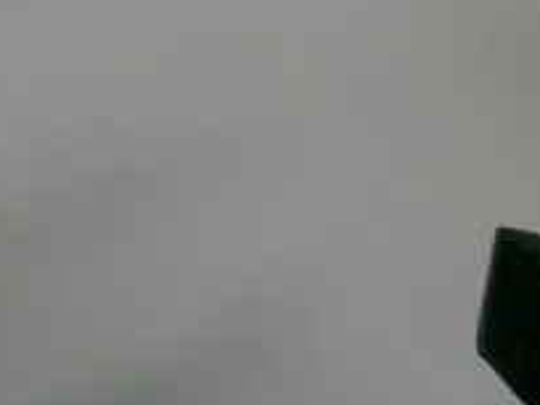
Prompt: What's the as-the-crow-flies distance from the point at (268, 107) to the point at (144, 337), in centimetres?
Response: 11.3

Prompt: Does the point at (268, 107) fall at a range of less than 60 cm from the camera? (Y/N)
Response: Y

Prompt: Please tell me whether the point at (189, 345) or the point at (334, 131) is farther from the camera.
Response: point at (334, 131)

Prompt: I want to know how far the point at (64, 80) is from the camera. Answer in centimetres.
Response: 21.4

